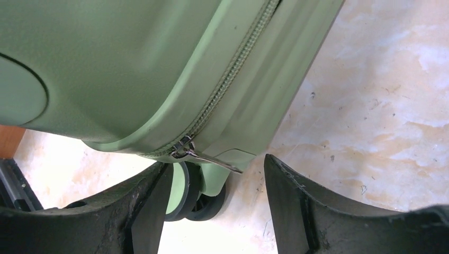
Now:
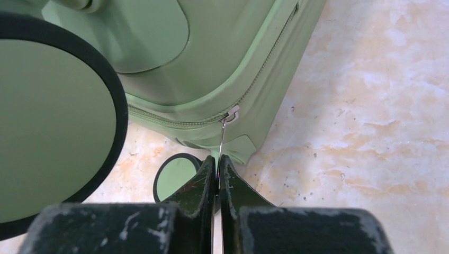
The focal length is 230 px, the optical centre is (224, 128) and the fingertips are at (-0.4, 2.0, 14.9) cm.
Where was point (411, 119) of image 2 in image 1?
out of view
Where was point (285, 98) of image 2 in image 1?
[304, 82]
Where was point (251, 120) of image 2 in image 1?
[238, 132]
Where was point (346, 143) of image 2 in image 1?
[375, 147]
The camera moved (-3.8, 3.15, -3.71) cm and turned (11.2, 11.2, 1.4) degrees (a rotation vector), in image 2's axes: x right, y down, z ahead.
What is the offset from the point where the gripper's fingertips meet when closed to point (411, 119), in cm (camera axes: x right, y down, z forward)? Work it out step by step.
In image 1: out of view, so can't triangulate
Estimated depth: about 20.7 cm
Right of the camera: about 17.1 cm
Down from the camera: about -0.8 cm
Offset = (right, down, depth) - fingertips = (17.1, -0.8, 20.7) - (-0.4, 2.0, 14.9) = (17.5, -2.8, 5.8) cm
Between the fingers? no
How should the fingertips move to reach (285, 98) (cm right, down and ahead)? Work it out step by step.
In image 1: (304, 82)
Lens distortion: small
Corrected for the turn = (304, 82) rotated by (-11.2, -11.2, -1.4) degrees = (255, 127)
Parallax in x = 255 - 285 = -30 px
Pixels from centre = 255 - 224 = 31 px
Depth = (focal length * move right - pixels from centre * move ahead) / parallax = (230 * (-3.8) - 31 * (-3.71)) / (-30) = (-874 - (-115.01)) / (-30) = -758.99 / (-30) = 25.3 cm
Right of the camera = (x - centre x) * depth / focal length = (285 - 224) * 25.3 / 230 = 6.7 cm
Down from the camera = (y - centre y) * depth / focal length = (98 - 128) * 25.3 / 230 = -3.3 cm
Offset = (right, down, depth) - fingertips = (6.7, -3.3, 25.3) - (-0.4, 2.0, 14.9) = (7.1, -5.3, 10.4) cm
Between the fingers? no
